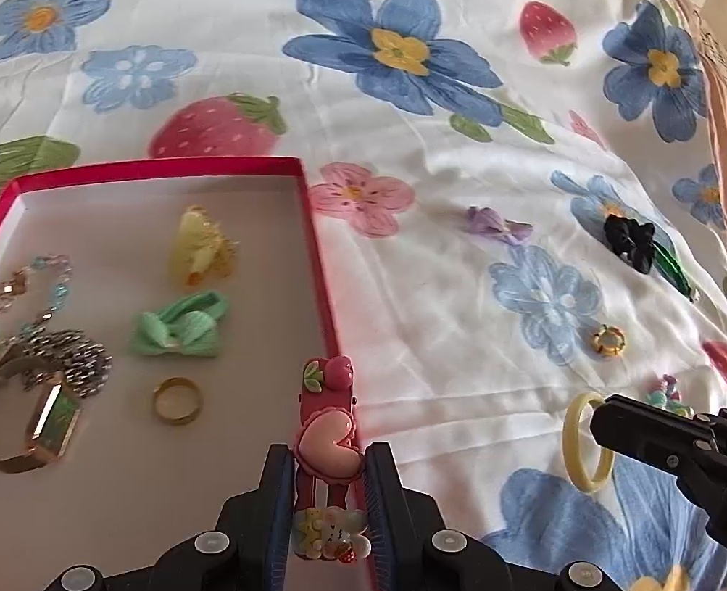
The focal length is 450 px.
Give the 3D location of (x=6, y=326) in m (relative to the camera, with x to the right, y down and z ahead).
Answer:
(-0.195, 0.011, 0.189)

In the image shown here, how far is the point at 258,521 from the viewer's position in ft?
0.26

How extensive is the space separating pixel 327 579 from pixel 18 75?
1.572ft

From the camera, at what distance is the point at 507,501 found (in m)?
0.19

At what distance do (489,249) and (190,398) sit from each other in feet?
0.76

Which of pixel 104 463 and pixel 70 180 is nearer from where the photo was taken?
pixel 104 463

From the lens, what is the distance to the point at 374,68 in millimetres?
472

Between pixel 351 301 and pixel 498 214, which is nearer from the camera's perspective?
pixel 351 301

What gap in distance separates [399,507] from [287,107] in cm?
36.1

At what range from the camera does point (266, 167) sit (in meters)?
0.29

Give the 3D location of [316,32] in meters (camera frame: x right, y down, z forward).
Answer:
(-0.049, -0.317, 0.469)

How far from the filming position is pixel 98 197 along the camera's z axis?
0.27m

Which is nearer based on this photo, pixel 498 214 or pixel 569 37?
pixel 498 214

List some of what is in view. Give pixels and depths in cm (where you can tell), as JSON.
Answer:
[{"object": "bead bracelet", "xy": [29, 298]}, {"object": "pink hair clip", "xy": [325, 428], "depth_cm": 11.6}, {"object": "flower-print bedspread", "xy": [453, 153], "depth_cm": 38.8}, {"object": "gold ring", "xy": [176, 400]}, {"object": "green bow tie", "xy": [180, 325]}, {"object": "watch", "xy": [21, 420]}]

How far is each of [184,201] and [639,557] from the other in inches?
13.91

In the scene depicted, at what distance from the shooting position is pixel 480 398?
230 mm

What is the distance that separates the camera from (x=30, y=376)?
0.17 metres

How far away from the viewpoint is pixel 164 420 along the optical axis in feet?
0.59
